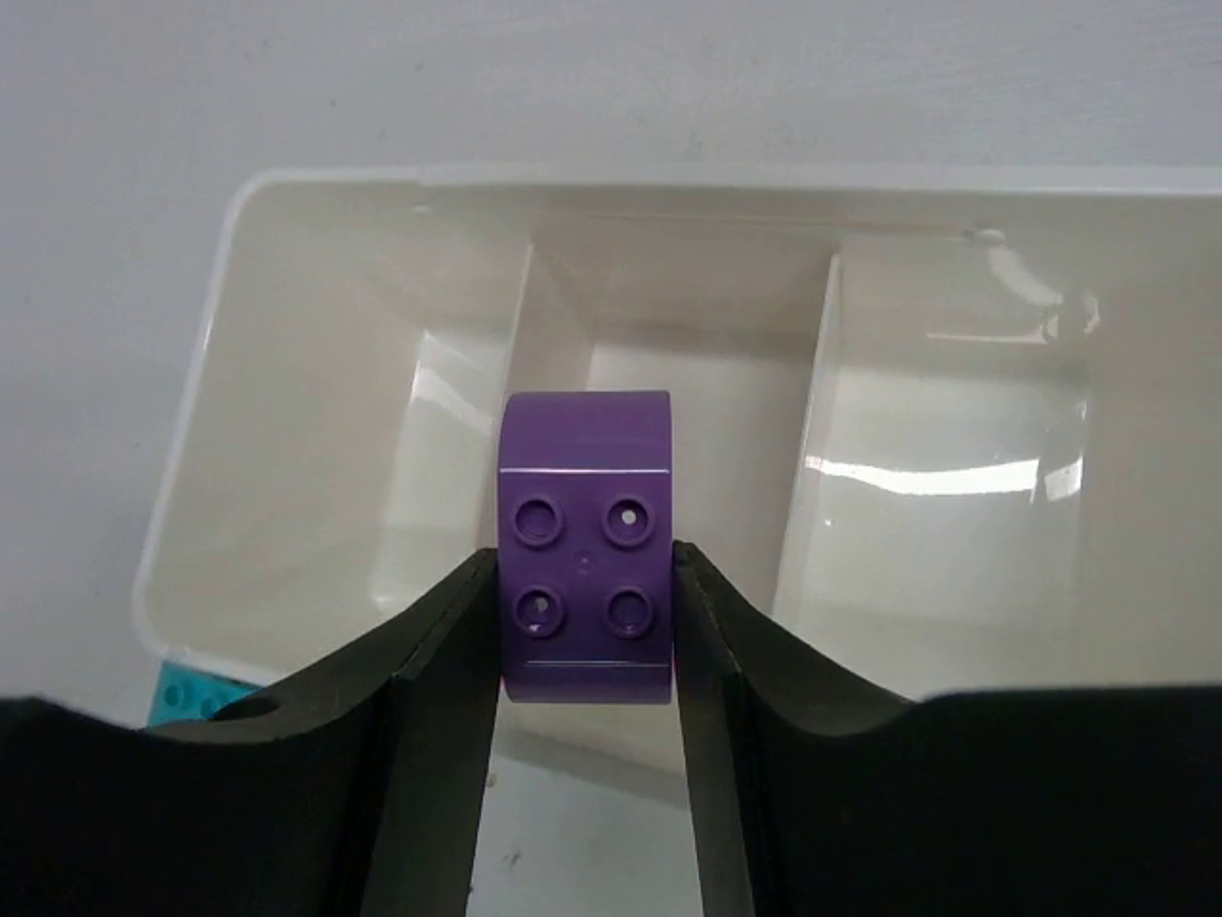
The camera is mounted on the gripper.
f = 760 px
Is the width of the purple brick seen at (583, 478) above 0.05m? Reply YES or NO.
NO.
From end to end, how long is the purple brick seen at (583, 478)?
0.06m.
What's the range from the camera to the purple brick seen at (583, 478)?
0.13m.
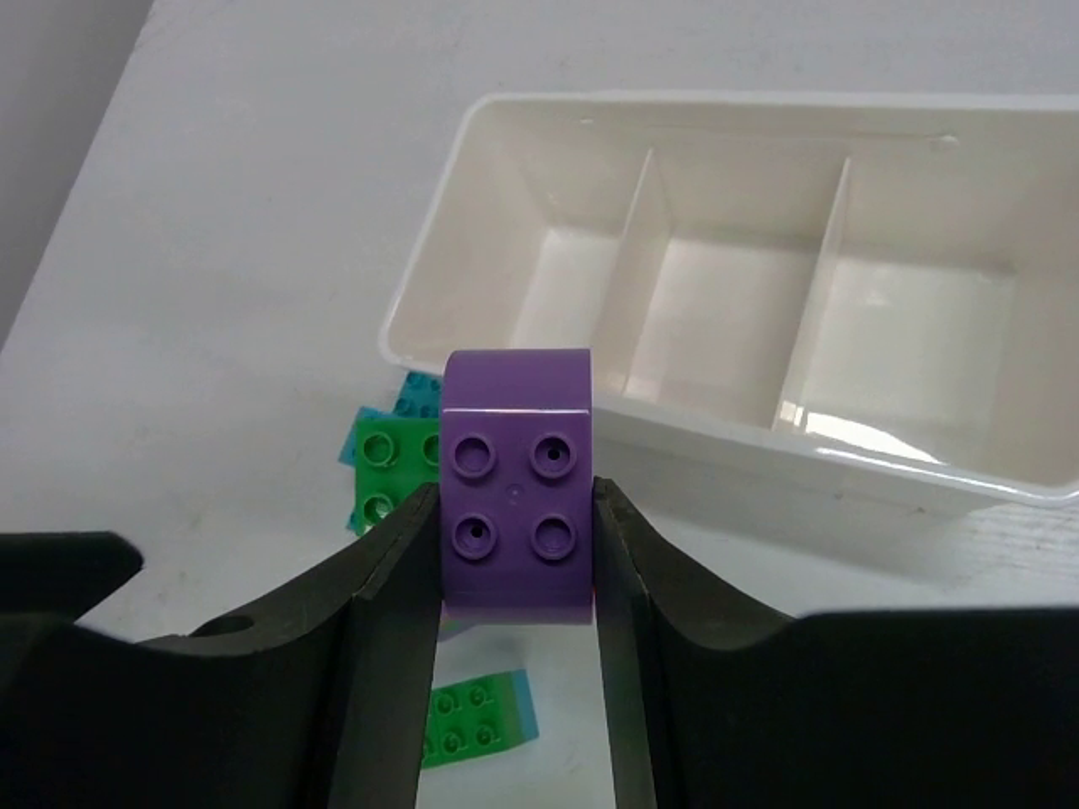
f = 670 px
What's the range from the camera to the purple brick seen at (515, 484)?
0.13m.
